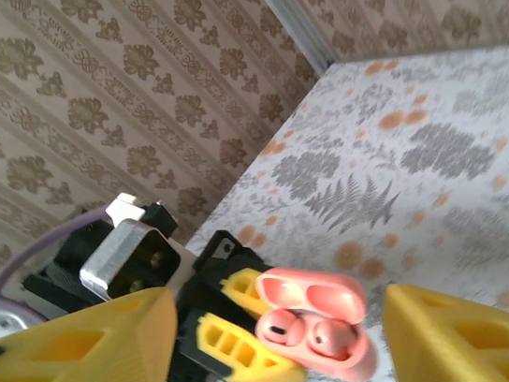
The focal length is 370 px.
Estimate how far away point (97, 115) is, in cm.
67.5
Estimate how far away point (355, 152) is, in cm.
58.8
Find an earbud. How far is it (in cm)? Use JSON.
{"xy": [283, 328], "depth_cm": 17.6}
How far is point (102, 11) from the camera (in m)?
0.653
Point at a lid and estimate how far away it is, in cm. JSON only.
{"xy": [333, 295], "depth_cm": 16.7}
